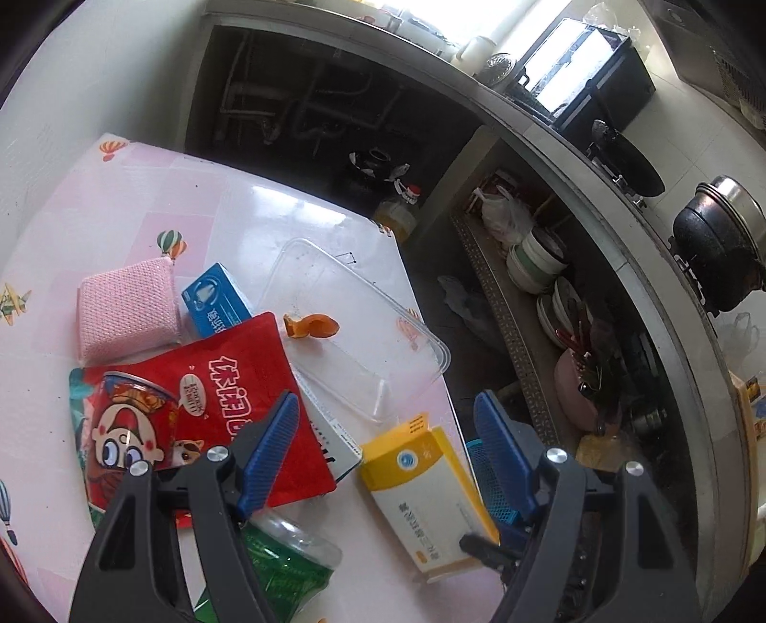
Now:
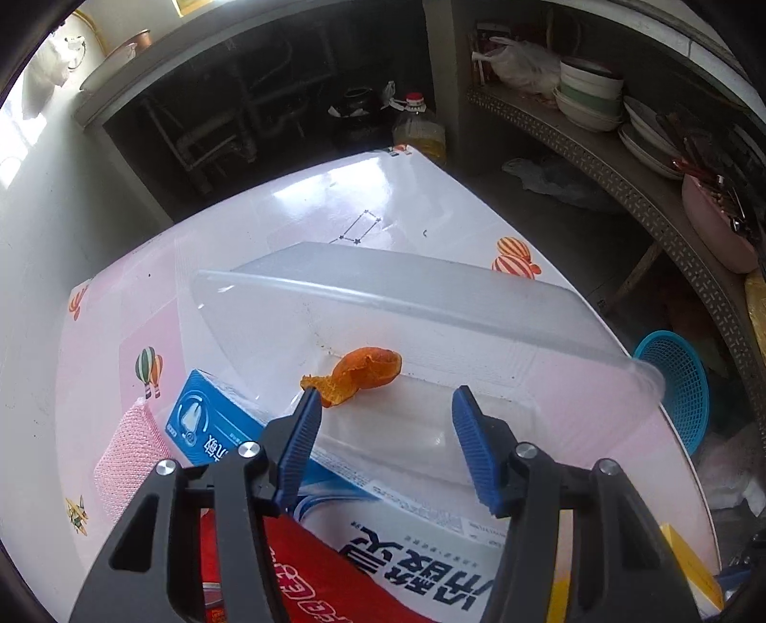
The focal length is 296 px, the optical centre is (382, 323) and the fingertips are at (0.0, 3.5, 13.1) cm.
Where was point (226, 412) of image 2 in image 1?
[231, 300]
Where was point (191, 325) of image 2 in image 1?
[217, 242]
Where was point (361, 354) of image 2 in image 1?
[323, 316]
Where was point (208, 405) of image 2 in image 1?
[220, 290]
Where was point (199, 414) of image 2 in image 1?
[211, 292]
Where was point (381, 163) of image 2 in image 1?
[373, 233]
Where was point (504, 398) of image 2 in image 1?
[373, 374]
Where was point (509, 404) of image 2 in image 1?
[374, 379]
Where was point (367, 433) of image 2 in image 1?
[302, 358]
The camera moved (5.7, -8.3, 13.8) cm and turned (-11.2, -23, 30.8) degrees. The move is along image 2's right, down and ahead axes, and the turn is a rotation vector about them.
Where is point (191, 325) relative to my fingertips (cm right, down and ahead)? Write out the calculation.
Match in image 1: (217, 242)
Lens distortion: large, but it has little effect on this depth
With the camera's turn undone = (217, 242) rotated by (11.2, 23, -30.8) degrees = (312, 254)
Parallax in x = 312 - 191 = 121 px
Pixels from centre = 312 - 382 = -70 px
Depth = (focal length * move right - pixels from centre * move ahead) / parallax = (296 * 5.7 - (-70) * 13.8) / 121 = (1687.2 - (-966)) / 121 = 2653.2 / 121 = 21.9 cm
Right of the camera ~ -16.6 cm
Down from the camera ~ 0.1 cm
From the fingertips = (right, down, depth) - fingertips = (-16.6, 0.1, 21.9) - (0.0, 3.5, 13.1) = (-16.6, -3.4, 8.8) cm
Between the fingers? no
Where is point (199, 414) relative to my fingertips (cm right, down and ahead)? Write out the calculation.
Match in image 1: (211, 292)
Lens distortion: too large to triangulate
Estimated depth ~ 14.2 cm
Right of the camera ~ -10.6 cm
Down from the camera ~ 5.3 cm
From the fingertips = (right, down, depth) - fingertips = (-10.6, 5.3, 14.2) - (0.0, 3.5, 13.1) = (-10.6, 1.8, 1.1) cm
Between the fingers? no
